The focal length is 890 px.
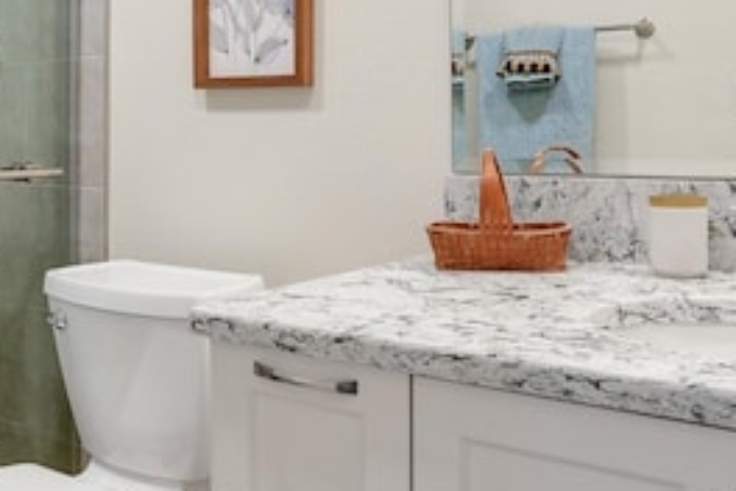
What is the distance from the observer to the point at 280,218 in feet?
6.06

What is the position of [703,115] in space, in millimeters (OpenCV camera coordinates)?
(518, -206, 1419)

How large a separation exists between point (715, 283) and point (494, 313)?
403 millimetres

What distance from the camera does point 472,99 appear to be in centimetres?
159

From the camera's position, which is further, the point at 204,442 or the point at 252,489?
the point at 204,442

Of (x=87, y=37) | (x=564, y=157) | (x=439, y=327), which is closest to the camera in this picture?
(x=439, y=327)

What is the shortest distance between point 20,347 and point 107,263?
0.29m

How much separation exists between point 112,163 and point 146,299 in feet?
1.96

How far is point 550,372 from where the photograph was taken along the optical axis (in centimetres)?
88

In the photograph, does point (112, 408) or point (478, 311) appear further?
point (112, 408)

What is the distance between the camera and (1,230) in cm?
195

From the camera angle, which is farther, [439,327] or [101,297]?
[101,297]

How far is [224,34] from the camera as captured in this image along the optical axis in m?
1.85

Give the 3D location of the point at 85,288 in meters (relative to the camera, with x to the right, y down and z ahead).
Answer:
(-0.54, 0.08, 1.67)

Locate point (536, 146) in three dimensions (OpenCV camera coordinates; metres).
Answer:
(0.29, -0.18, 1.56)

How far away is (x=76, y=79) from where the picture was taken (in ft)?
6.91

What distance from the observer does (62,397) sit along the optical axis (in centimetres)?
214

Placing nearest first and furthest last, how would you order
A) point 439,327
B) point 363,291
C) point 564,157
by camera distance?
1. point 439,327
2. point 363,291
3. point 564,157

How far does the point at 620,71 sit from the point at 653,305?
1.51 feet

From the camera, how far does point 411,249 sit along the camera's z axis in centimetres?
169

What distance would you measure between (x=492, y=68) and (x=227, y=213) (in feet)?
2.21

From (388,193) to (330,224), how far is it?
151 millimetres

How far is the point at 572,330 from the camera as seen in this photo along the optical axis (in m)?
1.02
